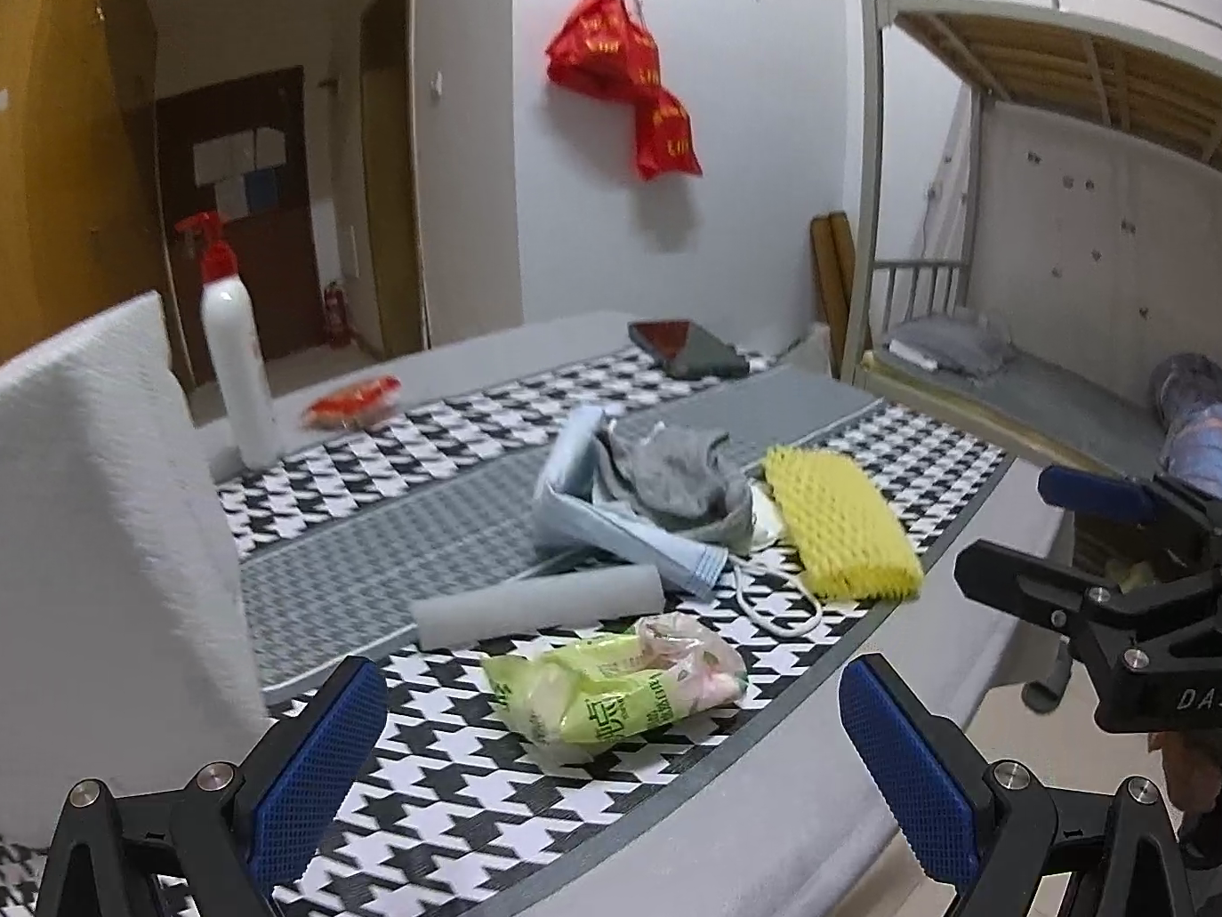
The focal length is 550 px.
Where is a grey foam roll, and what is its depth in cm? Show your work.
Position in the image: (537, 606)
Edges: (416, 624), (661, 583)
Size in pixels = √((661 − 416)² + (624 − 583)²) = 248 px
Actual size ≈ 10.6 cm
Distance = focal length × actual size / size in pixels = 550 × 10.6 / 248 = 23.5 cm
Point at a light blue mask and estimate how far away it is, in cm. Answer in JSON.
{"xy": [608, 521], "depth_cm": 24.3}
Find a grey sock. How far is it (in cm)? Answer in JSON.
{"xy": [675, 472], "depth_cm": 28.2}
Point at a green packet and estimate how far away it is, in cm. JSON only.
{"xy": [608, 695], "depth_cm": 16.7}
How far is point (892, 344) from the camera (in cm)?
139.8
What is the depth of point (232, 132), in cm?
227.0
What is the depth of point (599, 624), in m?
0.236
